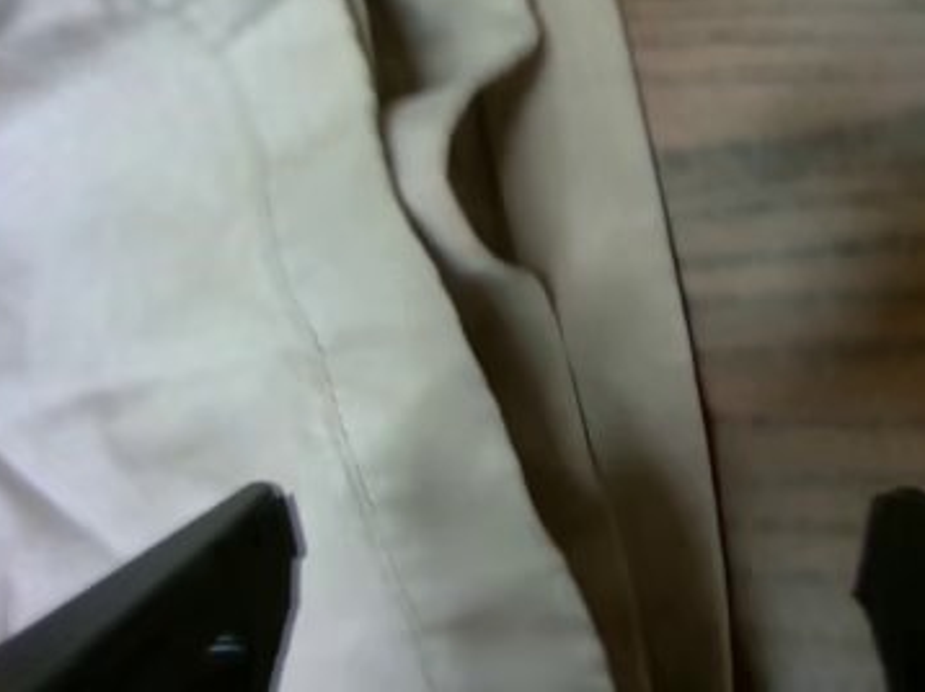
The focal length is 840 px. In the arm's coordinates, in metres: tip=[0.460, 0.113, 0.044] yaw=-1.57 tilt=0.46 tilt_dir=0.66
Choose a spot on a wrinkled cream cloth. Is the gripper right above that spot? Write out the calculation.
Wrinkled cream cloth: pixel (107, 300)
Going straight down, the gripper lands at: (664, 407)
Gap right in the picture: about -0.115 m
Gap up in the picture: about 0.013 m
Picture right, in the arm's axes = (cos(yaw), sin(yaw)) = (cos(-1.57), sin(-1.57)) = (0.001, -1.000)
Picture up, in the arm's axes = (-sin(yaw), cos(yaw)) = (1.000, 0.001)
Move = gap right * picture right + gap up * picture up = -0.115 * (0.001, -1.000) + 0.013 * (1.000, 0.001) = (0.013, 0.115) m
New position = tip + move = (0.460, 0.113) + (0.013, 0.115) = (0.473, 0.228) m
Distance to move = sqrt(0.013^2 + 0.115^2) = 0.116 m
Lined up (within 0.02 m)? 0.116 >= 0.02, so no
